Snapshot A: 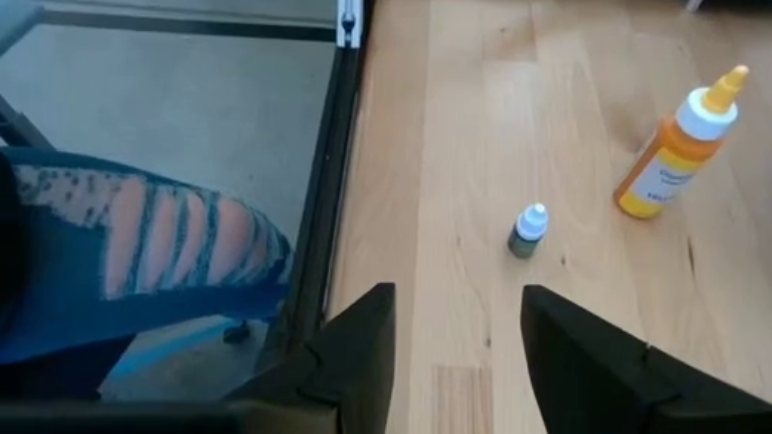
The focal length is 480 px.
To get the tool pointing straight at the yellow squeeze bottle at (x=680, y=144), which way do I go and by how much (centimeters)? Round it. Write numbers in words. Right: fourteen centimetres, then up: zero centimetres.
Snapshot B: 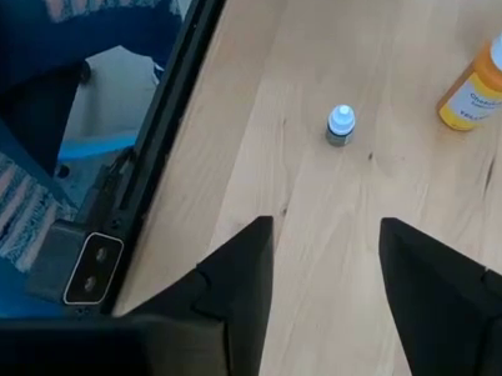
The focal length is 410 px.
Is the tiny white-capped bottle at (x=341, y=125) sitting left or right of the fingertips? Right.
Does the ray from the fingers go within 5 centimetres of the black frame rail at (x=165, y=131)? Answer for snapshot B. No.
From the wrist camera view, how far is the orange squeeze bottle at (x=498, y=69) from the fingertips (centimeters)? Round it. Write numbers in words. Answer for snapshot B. Eighteen centimetres.
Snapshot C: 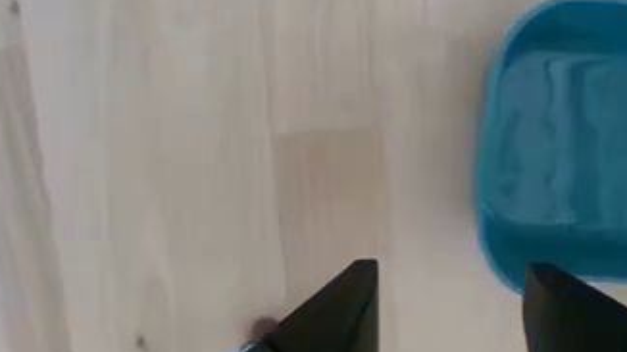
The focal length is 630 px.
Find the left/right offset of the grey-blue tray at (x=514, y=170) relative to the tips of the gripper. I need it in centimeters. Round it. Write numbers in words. Right: four centimetres.
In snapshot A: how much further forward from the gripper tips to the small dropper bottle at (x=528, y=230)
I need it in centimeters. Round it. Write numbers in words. Seventeen centimetres.
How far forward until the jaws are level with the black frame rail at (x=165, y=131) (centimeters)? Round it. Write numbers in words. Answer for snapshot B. Twenty centimetres.
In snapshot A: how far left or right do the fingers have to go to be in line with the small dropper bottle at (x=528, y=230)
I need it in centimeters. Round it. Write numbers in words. Right: five centimetres.
